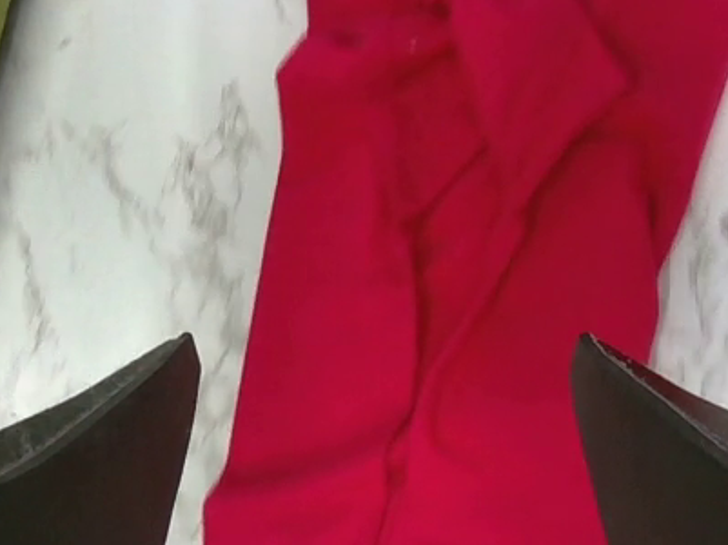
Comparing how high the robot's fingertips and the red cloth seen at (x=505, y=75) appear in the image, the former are lower.
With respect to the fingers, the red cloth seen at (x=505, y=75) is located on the right.
